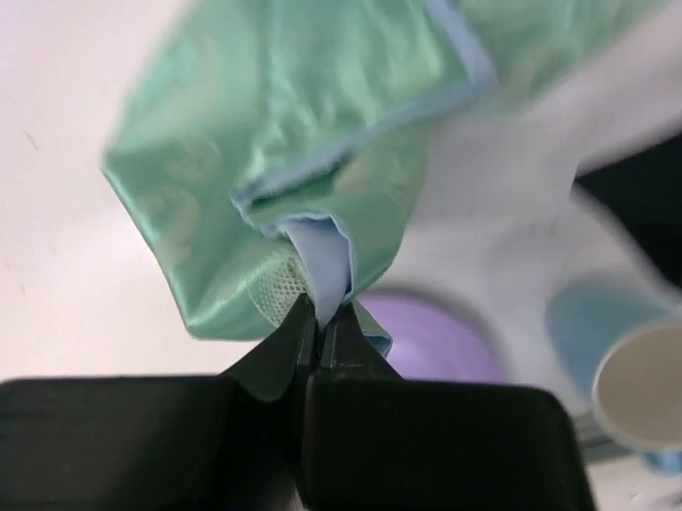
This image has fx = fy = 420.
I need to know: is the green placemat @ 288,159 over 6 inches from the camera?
yes
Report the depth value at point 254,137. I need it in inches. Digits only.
11.6
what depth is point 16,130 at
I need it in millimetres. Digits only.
328
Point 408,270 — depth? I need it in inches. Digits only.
13.0
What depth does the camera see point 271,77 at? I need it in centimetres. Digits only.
28.8
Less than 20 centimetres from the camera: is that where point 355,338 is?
yes
